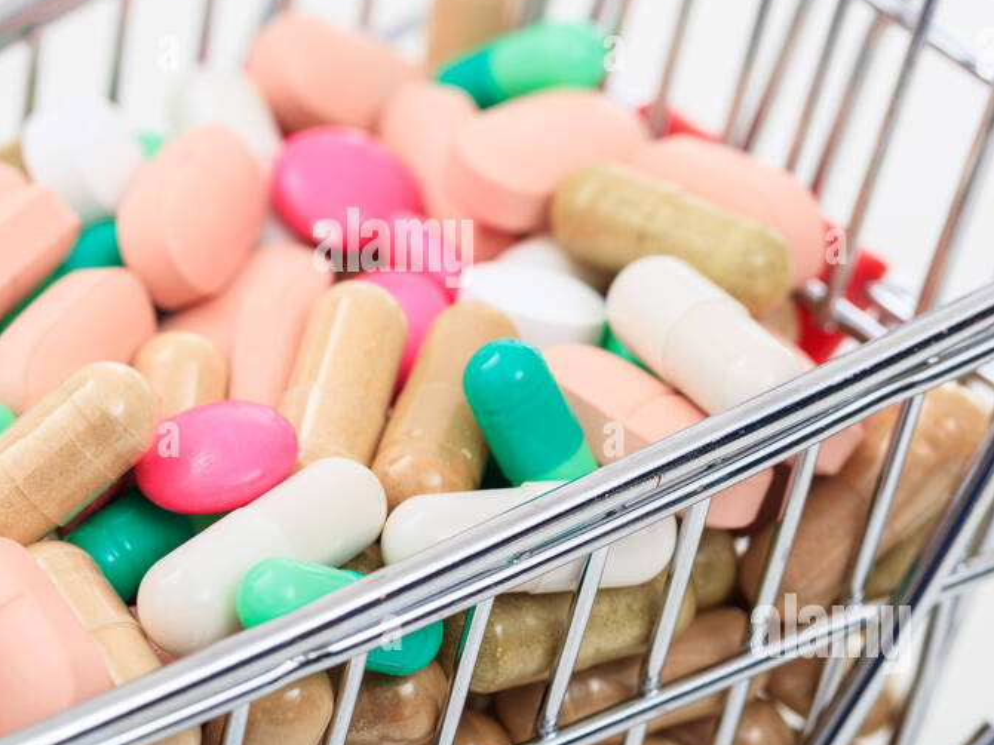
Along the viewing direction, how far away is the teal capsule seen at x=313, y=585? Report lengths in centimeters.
Roughly 22.0 cm
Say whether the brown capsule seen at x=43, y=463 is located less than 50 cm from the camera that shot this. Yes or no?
Yes
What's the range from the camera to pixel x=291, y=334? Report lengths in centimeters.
Roughly 25.3 cm
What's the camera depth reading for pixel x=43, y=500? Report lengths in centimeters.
Roughly 22.9 cm
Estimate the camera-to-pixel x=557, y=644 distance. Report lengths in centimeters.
Roughly 23.3 cm
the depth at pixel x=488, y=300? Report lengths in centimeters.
Roughly 25.4 cm
